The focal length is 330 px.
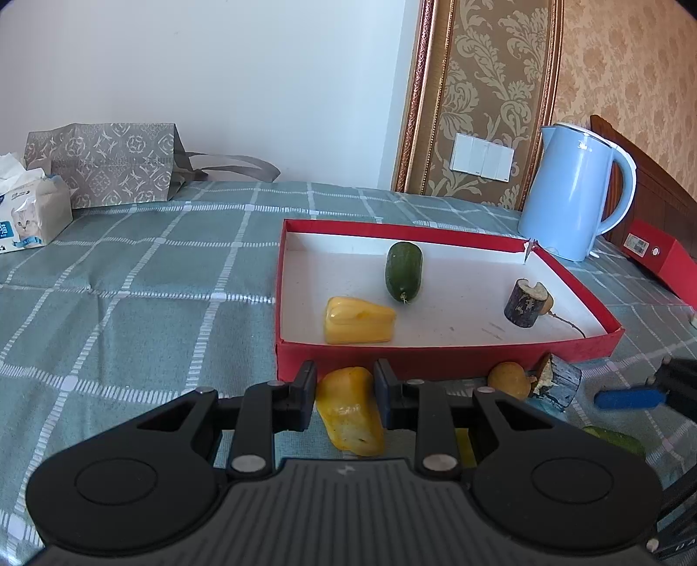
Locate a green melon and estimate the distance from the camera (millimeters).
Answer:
(404, 270), 269 millimeters

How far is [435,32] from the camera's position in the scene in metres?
0.506

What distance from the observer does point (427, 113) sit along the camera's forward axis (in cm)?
60.8

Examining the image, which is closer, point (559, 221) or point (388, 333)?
point (388, 333)

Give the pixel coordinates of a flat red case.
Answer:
(662, 265)

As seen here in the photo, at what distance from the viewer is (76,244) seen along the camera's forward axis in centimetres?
29.2

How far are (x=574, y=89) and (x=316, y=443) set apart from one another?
3.587 feet

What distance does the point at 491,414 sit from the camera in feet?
0.264

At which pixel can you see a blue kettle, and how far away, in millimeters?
(575, 196), 439 millimeters

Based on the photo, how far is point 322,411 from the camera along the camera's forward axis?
0.138 metres

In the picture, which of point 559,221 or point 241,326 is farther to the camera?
point 559,221

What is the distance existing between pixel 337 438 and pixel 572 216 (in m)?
0.539

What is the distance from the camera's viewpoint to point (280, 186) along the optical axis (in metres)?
0.545

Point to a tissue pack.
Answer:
[30, 213]

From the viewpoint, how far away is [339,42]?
579mm

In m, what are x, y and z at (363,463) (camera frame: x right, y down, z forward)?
(0.004, 0.036, 0.062)

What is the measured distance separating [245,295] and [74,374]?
15.1 centimetres

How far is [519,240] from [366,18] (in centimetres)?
61.1

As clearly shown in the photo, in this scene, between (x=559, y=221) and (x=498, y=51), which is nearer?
(x=559, y=221)

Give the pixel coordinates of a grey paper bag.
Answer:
(109, 161)

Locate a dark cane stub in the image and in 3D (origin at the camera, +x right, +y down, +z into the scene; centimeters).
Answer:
(525, 302), at (16.3, 1.1, 26.2)

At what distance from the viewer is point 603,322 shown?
256 millimetres

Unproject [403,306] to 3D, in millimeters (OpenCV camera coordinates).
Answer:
(49, 14, 274)
